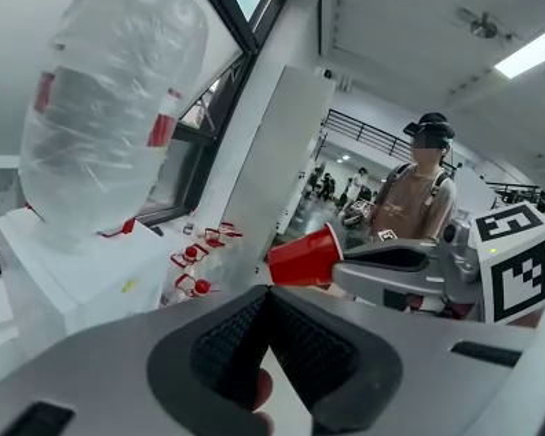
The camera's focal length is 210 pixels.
### From where the camera is, is point column 190, row 43 the more distant one compared to point column 132, row 74?
[1] Yes
[2] No
[1]

### Please verify whether the lens is less than 20 cm from point column 132, row 195.
[1] No
[2] Yes
[1]

### Tell me the distance from the viewpoint to the dispenser bottle seen at column 105, row 102.
[1] 19.3 cm
[2] 35.7 cm
[3] 10.4 cm
[1]

